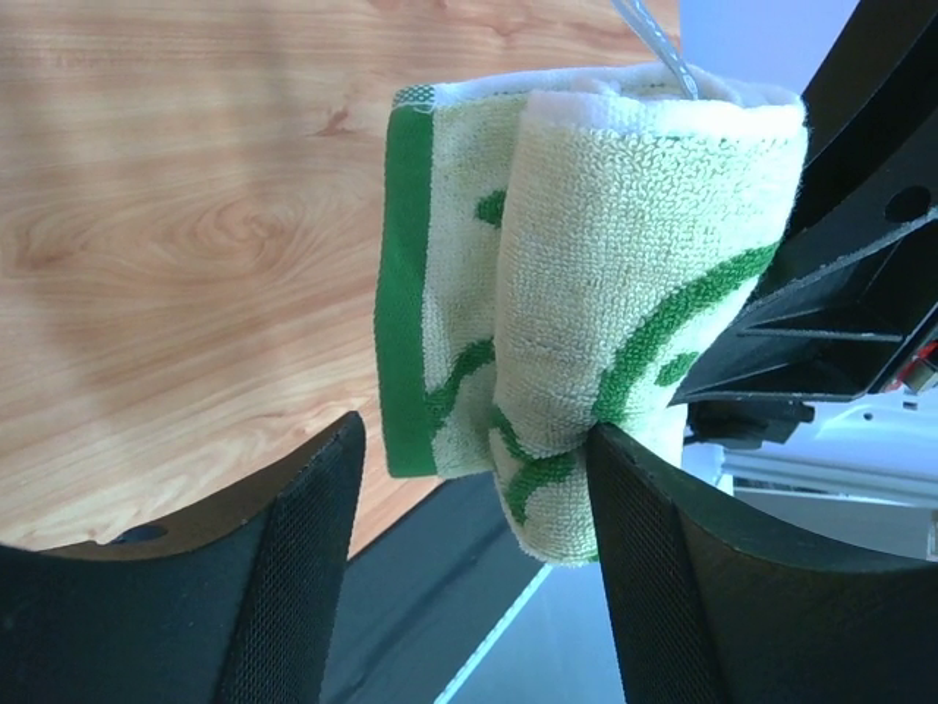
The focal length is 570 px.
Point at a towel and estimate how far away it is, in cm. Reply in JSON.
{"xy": [584, 219], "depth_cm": 10.9}
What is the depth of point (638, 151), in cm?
10.1
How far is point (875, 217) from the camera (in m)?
0.131
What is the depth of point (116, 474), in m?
0.199
